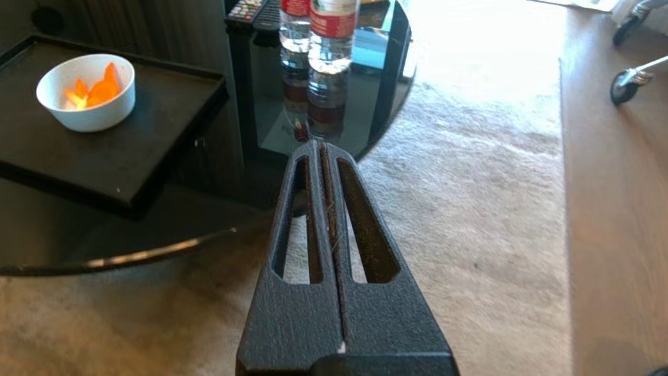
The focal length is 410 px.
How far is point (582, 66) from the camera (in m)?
1.389
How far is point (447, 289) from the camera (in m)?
0.870
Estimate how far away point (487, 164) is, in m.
1.099
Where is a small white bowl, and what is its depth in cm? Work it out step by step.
Pixel: (91, 119)
Edge pixels: (36, 93), (134, 93)
Apparent span = 134 − 36 = 98 px
Actual span ≈ 12.5 cm
Depth = focal length × actual span / apparent span = 410 × 12.5 / 98 = 52.3 cm
